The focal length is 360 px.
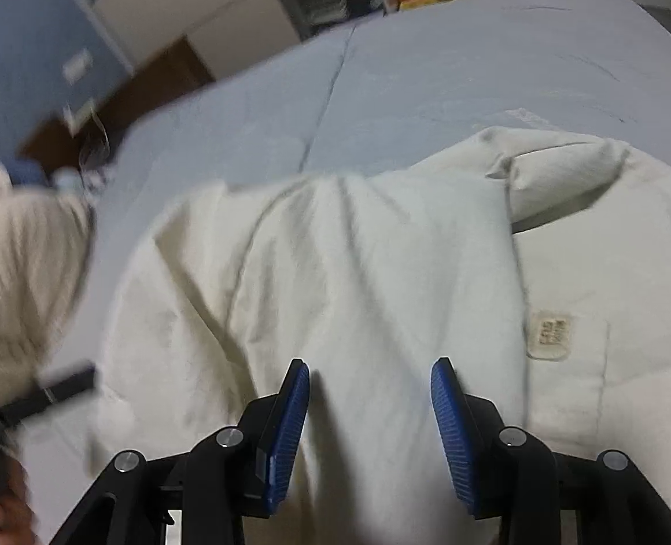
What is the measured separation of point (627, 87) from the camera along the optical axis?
10.64 inches

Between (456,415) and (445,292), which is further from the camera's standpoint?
(445,292)

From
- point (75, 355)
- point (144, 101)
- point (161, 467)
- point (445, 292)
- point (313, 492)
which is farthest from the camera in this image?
point (144, 101)

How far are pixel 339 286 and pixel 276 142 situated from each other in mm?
429

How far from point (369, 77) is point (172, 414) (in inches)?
21.32

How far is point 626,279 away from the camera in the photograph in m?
0.14

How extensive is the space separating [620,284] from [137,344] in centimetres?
24.7

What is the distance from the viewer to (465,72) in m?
0.41

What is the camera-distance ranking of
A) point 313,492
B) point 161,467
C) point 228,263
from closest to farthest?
point 161,467
point 313,492
point 228,263

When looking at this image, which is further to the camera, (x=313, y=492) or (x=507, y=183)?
(x=507, y=183)

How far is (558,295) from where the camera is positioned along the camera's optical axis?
0.528 feet

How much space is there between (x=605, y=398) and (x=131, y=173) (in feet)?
3.48

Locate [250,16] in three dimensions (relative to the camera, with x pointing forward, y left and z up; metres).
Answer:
(1.154, 0.376, 1.044)

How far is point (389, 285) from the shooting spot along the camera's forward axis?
0.457 ft

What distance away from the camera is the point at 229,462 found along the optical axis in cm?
6.8

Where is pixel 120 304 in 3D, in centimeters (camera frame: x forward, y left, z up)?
(15.9, 11.1, -1.5)

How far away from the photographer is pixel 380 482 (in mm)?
105

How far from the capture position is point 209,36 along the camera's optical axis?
1.24 m

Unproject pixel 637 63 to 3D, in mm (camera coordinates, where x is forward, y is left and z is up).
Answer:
(282, -394, 291)

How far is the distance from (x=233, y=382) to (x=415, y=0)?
1623 mm

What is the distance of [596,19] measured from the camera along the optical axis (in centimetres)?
36.4

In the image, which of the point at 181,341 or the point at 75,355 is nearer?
the point at 181,341

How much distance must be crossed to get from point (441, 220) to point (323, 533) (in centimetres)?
13.7
